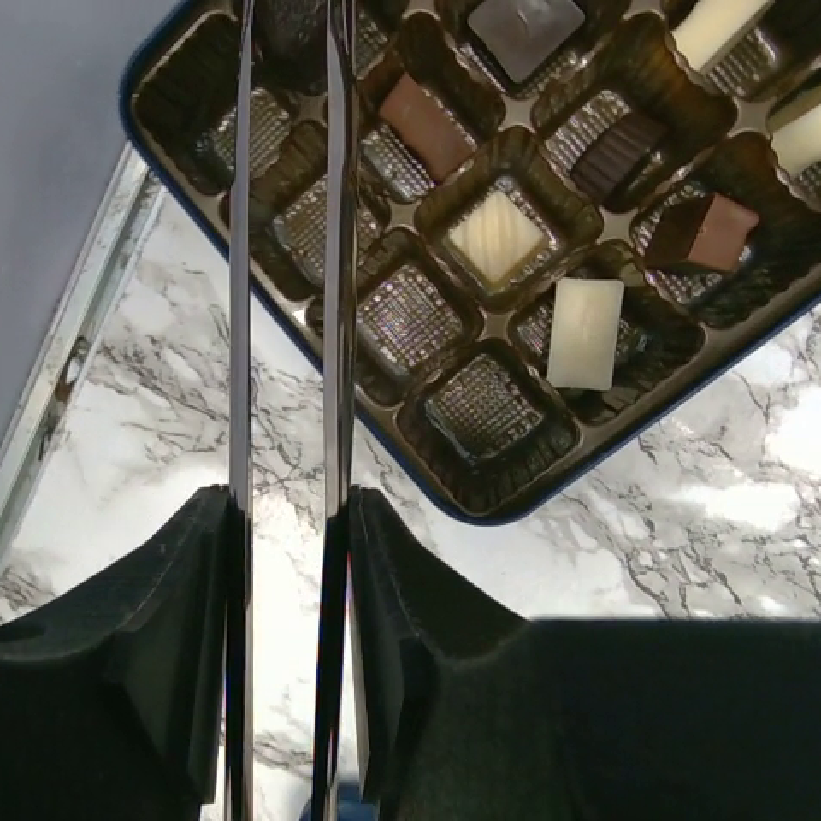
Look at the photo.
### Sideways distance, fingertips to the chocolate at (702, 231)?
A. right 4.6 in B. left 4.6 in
A

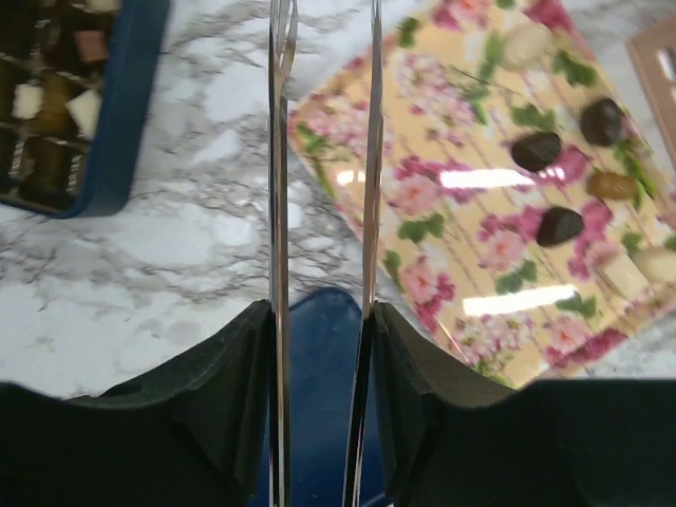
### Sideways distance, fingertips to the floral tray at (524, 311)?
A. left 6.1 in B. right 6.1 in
B

